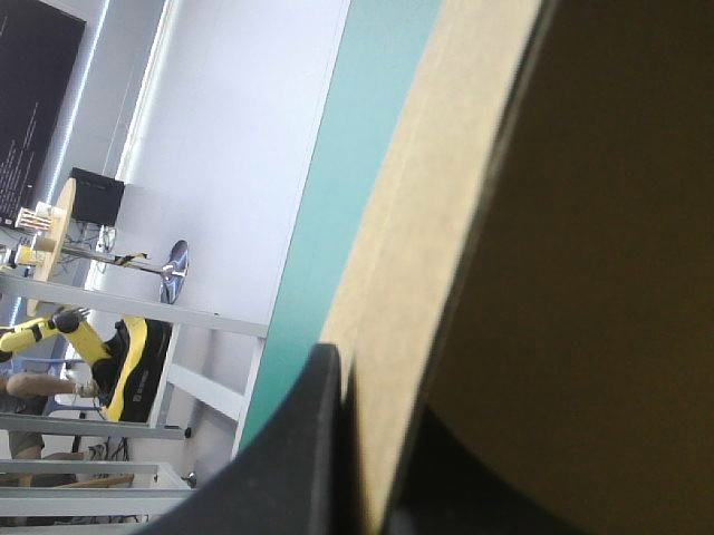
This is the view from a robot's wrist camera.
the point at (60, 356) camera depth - 3.03 m
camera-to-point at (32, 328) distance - 2.33 m
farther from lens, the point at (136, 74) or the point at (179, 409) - The point at (136, 74)
